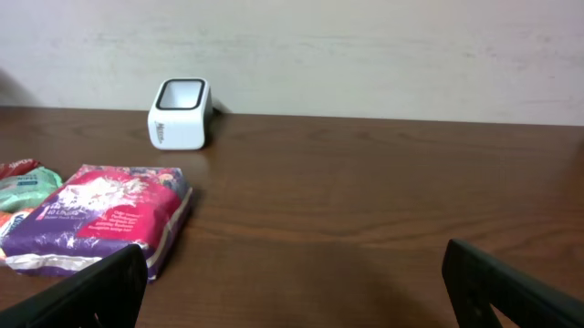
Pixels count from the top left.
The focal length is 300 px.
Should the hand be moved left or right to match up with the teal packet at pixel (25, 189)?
Going by the photo, left.
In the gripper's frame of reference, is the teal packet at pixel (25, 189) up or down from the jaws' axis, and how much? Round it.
Go 10 centimetres down.
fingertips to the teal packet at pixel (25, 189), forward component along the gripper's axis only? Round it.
22 centimetres in the pointing direction.
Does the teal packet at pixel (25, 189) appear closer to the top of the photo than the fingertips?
Yes.
